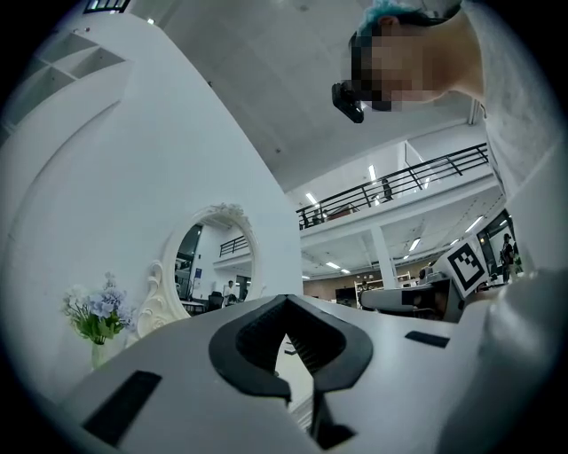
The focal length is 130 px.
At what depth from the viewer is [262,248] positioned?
35.72 inches

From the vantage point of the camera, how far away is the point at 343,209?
351.2 centimetres

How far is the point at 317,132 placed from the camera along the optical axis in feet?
11.856

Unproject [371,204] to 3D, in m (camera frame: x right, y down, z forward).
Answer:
(2.352, -0.648, 3.176)

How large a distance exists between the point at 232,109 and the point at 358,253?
20.502 feet

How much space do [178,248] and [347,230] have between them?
3.237 m

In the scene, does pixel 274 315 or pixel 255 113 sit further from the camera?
pixel 255 113

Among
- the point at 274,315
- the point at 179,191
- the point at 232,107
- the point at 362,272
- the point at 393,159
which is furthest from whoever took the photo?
the point at 362,272

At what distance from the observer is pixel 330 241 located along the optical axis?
3384mm

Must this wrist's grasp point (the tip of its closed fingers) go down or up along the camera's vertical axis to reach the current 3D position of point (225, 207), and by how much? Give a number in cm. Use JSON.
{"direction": "up", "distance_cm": 17.1}

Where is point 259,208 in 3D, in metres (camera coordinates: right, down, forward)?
(-0.186, -0.157, 1.043)

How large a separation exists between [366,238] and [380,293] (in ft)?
12.497

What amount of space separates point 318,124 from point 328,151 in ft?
3.095

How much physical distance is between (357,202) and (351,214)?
0.612 m

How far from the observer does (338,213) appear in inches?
134.62

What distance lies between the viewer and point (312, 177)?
4911 mm

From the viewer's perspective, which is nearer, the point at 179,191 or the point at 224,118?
the point at 179,191

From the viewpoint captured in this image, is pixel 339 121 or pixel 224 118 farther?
pixel 339 121

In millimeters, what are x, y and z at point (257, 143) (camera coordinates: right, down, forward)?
(-855, -2892, 4042)

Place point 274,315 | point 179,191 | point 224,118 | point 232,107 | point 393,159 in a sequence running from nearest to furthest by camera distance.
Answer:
1. point 274,315
2. point 179,191
3. point 224,118
4. point 232,107
5. point 393,159

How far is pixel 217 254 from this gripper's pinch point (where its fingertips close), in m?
0.701

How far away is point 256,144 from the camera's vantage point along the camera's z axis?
410.5cm

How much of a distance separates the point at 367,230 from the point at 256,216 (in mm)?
2782

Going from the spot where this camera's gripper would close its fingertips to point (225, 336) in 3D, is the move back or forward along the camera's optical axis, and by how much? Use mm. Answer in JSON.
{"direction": "back", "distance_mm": 59}

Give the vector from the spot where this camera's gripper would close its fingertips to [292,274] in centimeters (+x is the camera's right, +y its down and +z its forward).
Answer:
(7.3, 35.1, 103.2)

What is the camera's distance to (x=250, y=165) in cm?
113.1

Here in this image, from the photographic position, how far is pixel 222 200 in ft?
2.493
